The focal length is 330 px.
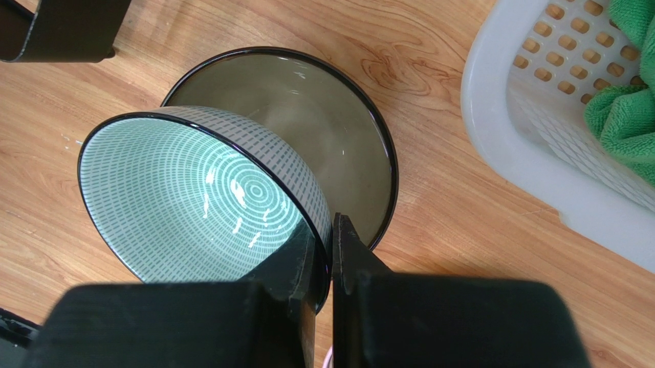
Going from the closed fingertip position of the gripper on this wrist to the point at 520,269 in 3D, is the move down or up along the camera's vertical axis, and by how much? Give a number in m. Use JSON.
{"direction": "down", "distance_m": 0.047}

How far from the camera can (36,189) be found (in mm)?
265

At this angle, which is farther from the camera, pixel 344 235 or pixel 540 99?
pixel 540 99

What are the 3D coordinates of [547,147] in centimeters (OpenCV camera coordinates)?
(8.1, -1.3, 11.8)

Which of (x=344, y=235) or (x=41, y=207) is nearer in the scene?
(x=344, y=235)

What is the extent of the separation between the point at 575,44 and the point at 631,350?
243 millimetres

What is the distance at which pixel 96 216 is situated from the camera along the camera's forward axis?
14.0 cm

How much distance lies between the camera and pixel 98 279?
29.3 centimetres

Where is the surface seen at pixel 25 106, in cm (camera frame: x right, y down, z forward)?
(-21.8, -5.6, 23.9)

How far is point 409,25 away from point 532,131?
0.102 m

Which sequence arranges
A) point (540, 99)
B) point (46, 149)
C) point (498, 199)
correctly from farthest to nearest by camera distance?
point (46, 149) → point (498, 199) → point (540, 99)

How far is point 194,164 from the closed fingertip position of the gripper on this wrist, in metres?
0.065

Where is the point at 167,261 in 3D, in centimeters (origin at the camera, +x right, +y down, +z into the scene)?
(-7.5, 3.8, 15.8)

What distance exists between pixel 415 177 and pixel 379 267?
0.149 meters

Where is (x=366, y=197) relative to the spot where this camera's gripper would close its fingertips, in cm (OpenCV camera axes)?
(2.4, -0.9, 2.8)

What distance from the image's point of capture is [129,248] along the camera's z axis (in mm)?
150

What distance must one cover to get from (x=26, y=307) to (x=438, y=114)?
41.0 centimetres

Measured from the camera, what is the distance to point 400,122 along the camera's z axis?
21.3cm

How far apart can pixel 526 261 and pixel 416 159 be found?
114mm

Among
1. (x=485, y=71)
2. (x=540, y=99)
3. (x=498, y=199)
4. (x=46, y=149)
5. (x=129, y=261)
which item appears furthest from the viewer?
(x=46, y=149)

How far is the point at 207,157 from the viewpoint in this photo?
0.151 meters

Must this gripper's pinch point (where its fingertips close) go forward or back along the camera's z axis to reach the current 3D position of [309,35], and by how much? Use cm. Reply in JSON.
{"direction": "forward", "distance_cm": 5.1}

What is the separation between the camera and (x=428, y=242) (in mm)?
242

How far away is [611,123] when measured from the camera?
160mm

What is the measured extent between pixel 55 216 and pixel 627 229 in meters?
0.366

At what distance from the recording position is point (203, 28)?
0.206m
